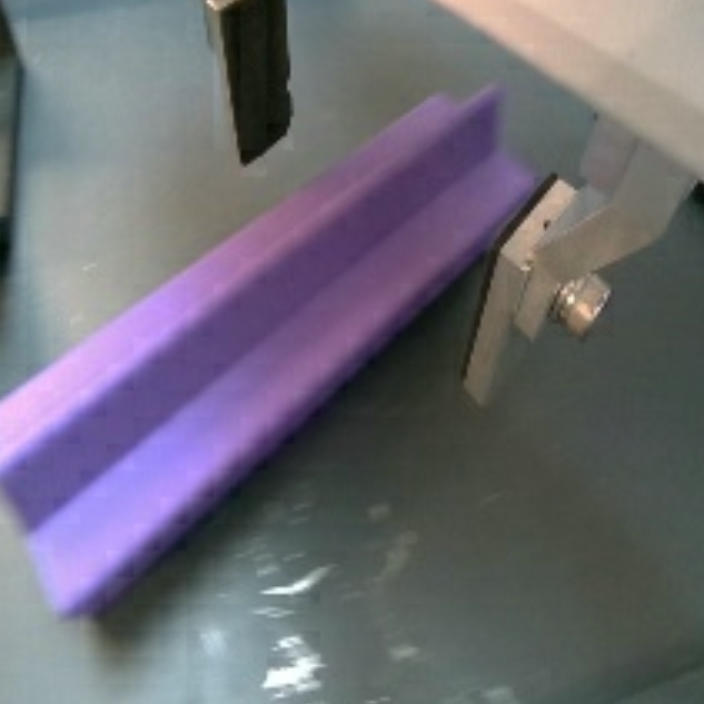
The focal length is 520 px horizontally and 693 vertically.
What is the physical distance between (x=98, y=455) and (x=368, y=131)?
0.14m

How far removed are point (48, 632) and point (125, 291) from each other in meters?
0.08

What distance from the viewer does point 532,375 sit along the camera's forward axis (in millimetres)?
164

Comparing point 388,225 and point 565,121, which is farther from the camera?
point 565,121

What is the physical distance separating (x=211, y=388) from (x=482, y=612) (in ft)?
0.26

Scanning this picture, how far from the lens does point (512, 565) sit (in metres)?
0.14

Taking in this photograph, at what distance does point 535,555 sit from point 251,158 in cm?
12.1

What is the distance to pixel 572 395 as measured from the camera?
162 millimetres

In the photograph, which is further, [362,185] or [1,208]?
[1,208]

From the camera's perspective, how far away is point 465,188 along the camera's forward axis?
0.509ft

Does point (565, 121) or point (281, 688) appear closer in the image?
point (281, 688)

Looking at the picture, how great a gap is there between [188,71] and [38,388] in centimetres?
13.7

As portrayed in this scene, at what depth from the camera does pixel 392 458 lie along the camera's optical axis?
0.486 ft

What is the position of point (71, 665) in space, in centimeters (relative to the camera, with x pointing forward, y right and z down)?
(11.9, -6.5, 5.5)

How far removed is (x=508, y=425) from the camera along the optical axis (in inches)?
6.14

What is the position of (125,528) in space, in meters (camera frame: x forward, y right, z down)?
(0.106, -0.047, 0.027)

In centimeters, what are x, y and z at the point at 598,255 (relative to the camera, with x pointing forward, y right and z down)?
(10.3, 4.8, -1.4)

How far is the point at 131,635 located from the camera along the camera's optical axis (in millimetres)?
123

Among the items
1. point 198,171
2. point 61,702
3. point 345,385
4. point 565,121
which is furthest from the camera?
point 565,121

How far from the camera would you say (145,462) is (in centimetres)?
11.2

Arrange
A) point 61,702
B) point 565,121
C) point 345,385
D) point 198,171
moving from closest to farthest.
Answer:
1. point 61,702
2. point 345,385
3. point 198,171
4. point 565,121

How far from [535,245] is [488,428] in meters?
0.05

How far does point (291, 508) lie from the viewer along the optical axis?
0.14 meters
